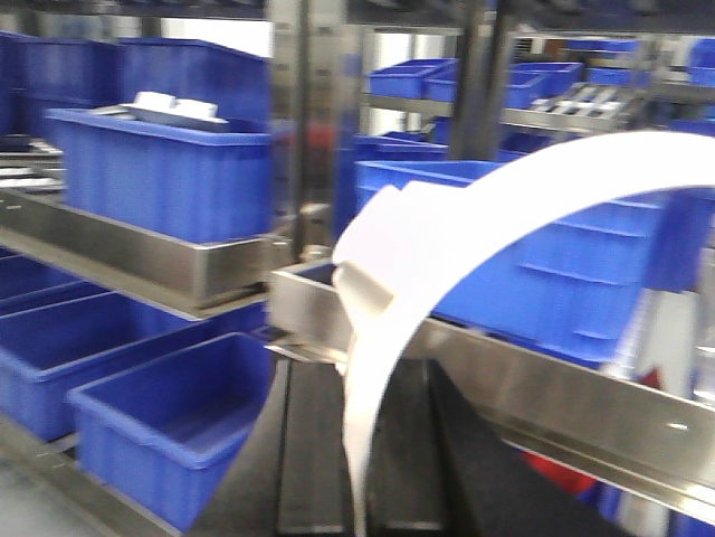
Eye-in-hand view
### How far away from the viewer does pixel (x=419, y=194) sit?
It's about 11.1 cm away.

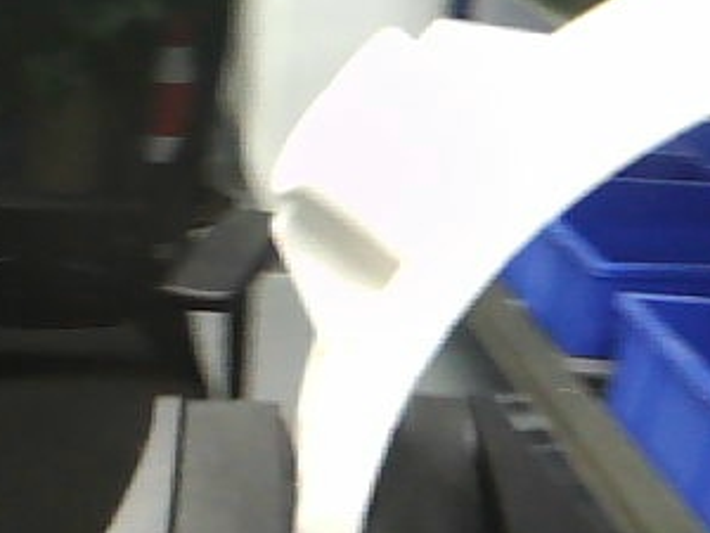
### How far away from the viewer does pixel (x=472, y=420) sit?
It's about 10.3 cm away.

